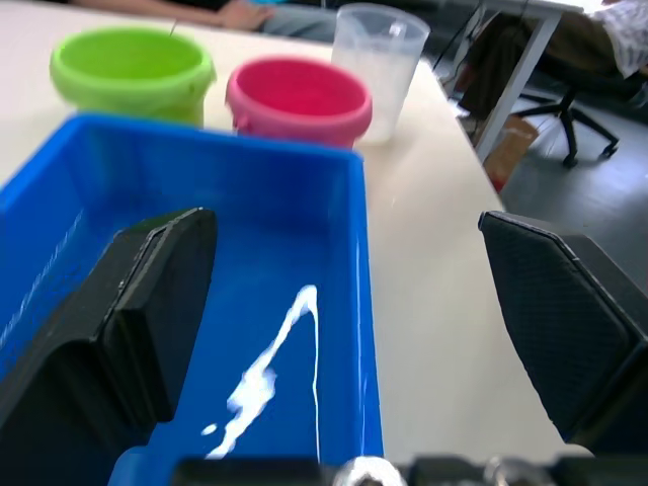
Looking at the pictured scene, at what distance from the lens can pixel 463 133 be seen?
0.510m

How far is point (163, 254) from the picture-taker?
0.065 m

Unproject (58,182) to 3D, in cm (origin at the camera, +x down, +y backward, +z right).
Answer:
(-3.5, -23.9, -16.1)

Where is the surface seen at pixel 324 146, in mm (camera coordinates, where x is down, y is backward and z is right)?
(-68, -286, 1)

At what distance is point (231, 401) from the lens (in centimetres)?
20.7

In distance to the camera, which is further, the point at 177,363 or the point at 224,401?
the point at 224,401

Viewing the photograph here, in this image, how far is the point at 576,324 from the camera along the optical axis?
2.60 inches

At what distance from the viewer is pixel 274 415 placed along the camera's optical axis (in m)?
0.206

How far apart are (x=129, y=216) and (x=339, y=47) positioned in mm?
261

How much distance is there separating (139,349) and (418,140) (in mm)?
466

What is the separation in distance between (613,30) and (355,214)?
144.7cm

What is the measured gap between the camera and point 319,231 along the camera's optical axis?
0.310 meters

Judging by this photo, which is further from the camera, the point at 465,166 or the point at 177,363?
the point at 465,166

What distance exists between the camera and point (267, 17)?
35.15 inches

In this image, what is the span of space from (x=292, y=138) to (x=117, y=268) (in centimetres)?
24.6

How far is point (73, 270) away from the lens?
0.247 meters

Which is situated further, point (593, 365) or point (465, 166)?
point (465, 166)
